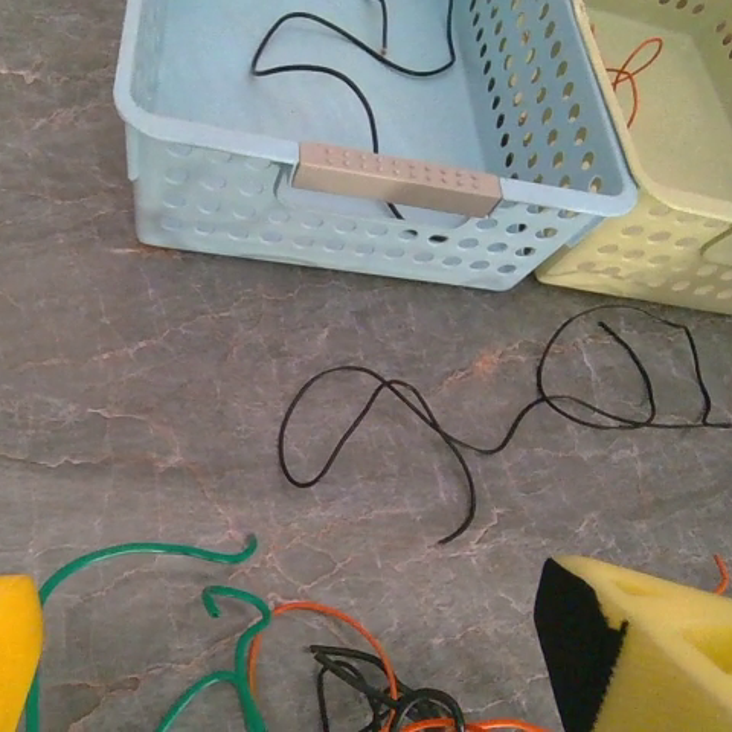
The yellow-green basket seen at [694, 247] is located 285 millimetres from the end effector's fingertips.
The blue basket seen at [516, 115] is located 317 millimetres from the end effector's fingertips.
